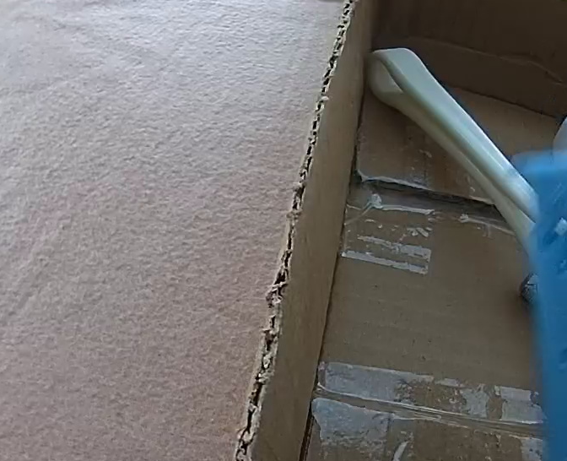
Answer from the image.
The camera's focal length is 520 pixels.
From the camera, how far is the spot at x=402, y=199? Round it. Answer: Around 18 centimetres.
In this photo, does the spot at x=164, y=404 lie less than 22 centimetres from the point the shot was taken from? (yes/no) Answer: yes
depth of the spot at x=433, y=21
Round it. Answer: The camera is 21 centimetres from the spot at x=433, y=21.
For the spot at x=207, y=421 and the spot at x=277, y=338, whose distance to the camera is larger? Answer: The spot at x=207, y=421 is further away.
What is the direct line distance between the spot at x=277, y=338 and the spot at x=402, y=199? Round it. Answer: About 11 centimetres apart.
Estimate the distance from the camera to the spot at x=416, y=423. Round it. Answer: Close to 13 centimetres.
